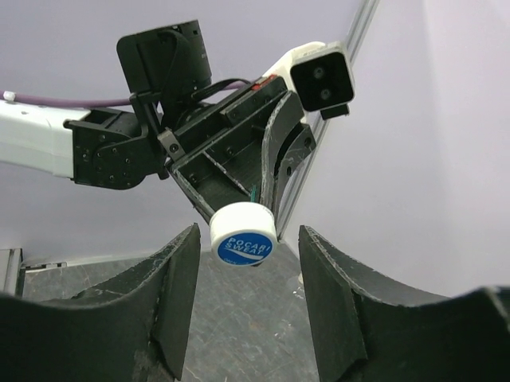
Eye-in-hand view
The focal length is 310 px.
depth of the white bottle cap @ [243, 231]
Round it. 13cm
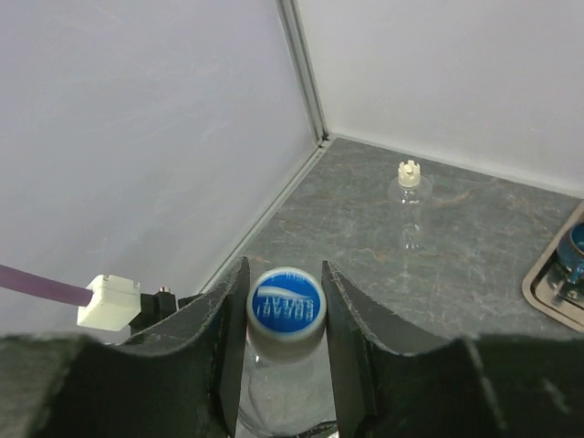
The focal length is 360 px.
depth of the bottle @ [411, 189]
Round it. 55cm
